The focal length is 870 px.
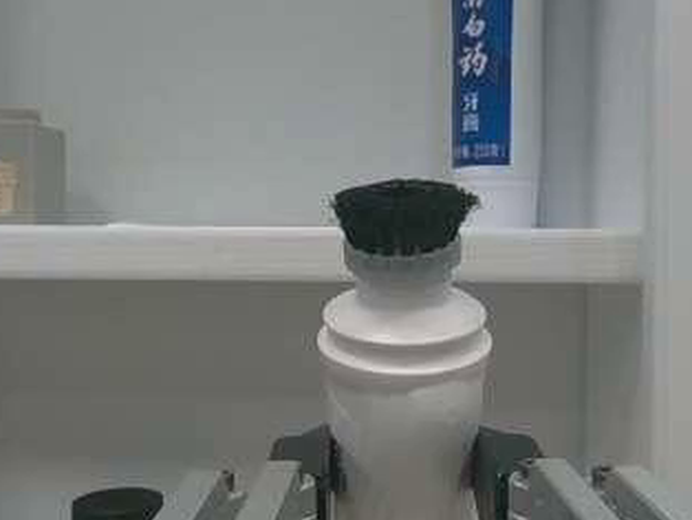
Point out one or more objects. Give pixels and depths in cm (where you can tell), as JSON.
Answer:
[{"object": "small grey box", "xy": [3, 168], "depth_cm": 31.7}, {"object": "facial cleanser", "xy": [404, 399]}]

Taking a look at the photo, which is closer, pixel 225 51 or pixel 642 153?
pixel 642 153

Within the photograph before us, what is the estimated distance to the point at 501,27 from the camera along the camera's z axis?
327mm

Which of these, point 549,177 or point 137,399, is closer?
point 549,177

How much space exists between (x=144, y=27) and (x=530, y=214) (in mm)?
177

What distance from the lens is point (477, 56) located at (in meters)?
0.332

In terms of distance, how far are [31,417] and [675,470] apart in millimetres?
257

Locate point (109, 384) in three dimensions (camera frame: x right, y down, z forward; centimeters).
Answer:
(-10.0, 5.2, 36.8)

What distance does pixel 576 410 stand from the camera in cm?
35.6

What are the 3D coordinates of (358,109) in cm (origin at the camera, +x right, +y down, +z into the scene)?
(0.5, -6.2, 36.0)

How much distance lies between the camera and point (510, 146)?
0.325 metres

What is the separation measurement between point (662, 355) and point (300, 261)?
113 mm

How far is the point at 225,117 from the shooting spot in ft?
1.193

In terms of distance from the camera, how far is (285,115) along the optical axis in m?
0.362

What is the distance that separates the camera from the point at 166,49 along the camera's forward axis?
364mm

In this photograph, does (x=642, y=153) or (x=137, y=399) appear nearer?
(x=642, y=153)

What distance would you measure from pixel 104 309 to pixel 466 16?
19.0cm

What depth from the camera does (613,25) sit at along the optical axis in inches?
11.75
